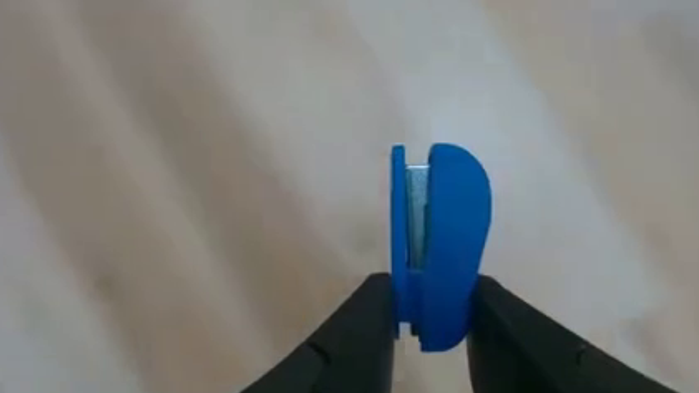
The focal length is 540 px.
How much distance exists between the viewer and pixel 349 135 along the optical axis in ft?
0.634

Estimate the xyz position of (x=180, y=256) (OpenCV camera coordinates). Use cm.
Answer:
(-5.9, 2.1, 19.4)

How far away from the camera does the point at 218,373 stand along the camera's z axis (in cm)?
18.9

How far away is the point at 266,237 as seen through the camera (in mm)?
192

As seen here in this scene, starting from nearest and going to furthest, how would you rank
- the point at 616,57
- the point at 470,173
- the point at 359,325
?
the point at 359,325 < the point at 470,173 < the point at 616,57

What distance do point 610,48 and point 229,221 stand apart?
0.149 meters

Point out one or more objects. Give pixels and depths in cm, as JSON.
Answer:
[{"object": "small blue stapler remover", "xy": [437, 244], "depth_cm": 9.9}]

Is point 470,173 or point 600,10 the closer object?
point 470,173

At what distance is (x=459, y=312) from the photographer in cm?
9.7

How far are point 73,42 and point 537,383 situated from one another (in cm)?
20.1

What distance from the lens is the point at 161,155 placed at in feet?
0.646

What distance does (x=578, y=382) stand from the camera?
6.2cm

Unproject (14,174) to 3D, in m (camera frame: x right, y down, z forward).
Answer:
(-0.120, -0.008, 0.200)

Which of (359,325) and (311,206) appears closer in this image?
(359,325)

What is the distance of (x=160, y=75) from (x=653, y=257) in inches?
7.37

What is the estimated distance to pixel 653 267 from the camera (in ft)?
0.598

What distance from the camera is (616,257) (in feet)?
0.602

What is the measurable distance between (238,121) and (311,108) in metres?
0.027
